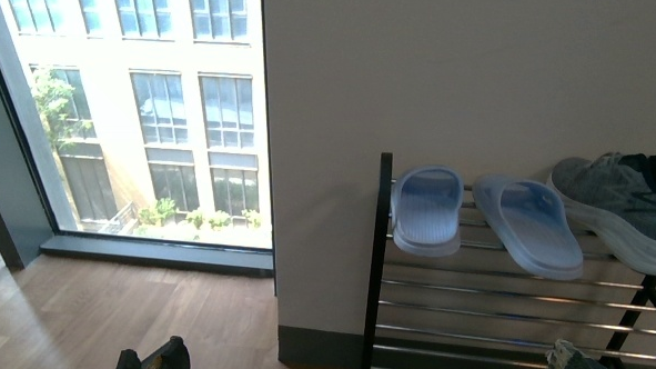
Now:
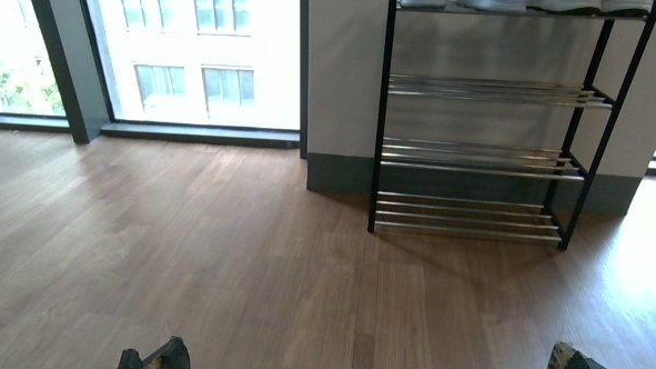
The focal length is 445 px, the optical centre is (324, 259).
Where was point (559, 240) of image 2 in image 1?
hidden
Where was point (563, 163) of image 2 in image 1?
hidden
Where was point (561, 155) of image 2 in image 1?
hidden
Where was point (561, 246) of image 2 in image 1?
hidden
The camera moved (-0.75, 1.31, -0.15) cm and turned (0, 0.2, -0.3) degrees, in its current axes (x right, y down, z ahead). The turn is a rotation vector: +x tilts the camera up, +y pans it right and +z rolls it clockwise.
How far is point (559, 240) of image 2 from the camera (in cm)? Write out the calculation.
Match in image 1: hidden, so can't triangulate
Estimated depth ≈ 109.2 cm
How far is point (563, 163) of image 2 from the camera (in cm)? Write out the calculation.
Match in image 1: hidden, so can't triangulate
Estimated depth ≈ 112.8 cm
